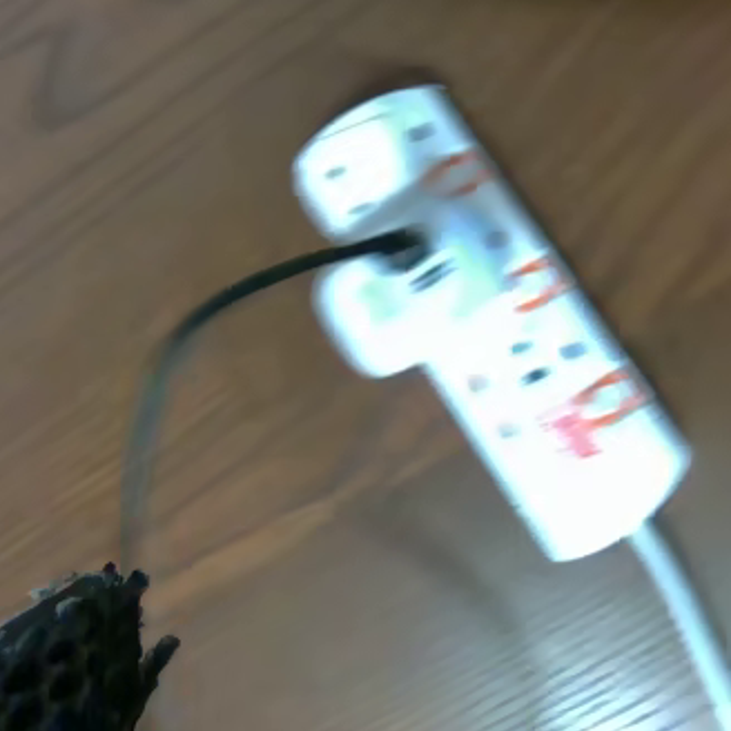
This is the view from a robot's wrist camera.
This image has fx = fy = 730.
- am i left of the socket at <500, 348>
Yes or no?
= yes
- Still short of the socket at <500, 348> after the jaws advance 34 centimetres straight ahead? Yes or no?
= no
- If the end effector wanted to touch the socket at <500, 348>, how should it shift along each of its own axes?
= right: 1.1 centimetres, down: 5.2 centimetres, forward: 19.4 centimetres
